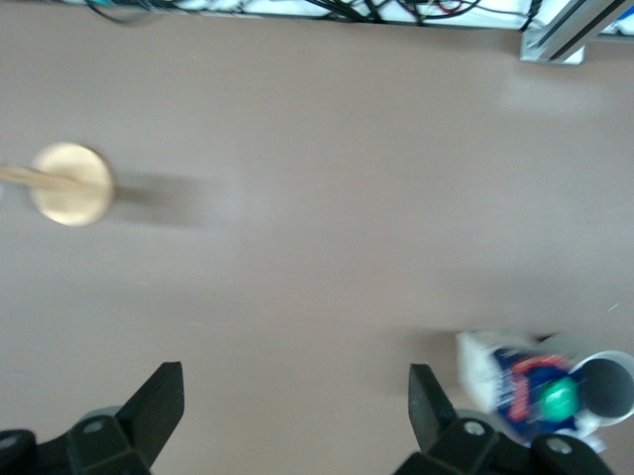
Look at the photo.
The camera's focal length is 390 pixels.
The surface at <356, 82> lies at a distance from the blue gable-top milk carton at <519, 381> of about 17.2 in.
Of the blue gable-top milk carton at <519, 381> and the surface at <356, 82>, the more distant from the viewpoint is the surface at <356, 82>.
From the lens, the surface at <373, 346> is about 22.1 in away.
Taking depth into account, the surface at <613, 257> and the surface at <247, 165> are 21.1 in apart.
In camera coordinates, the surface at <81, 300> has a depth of 23.7 in.
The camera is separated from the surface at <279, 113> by 22.3 in.
